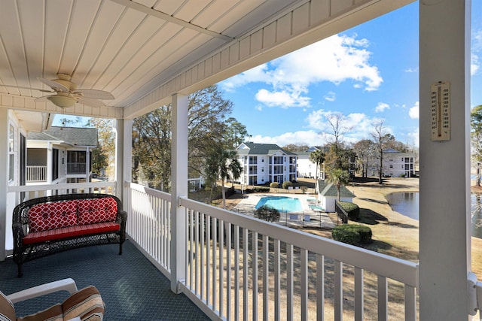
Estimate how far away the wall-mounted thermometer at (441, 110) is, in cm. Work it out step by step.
Endpoints: (440, 81), (440, 141)
Actual size ≈ 22.1 cm
Apparent size = 141 - 81 = 60 px
Focal length ≈ 250 px
Distance = focal length × actual size / apparent size = 250 × 22.1 / 60 = 92.1 cm
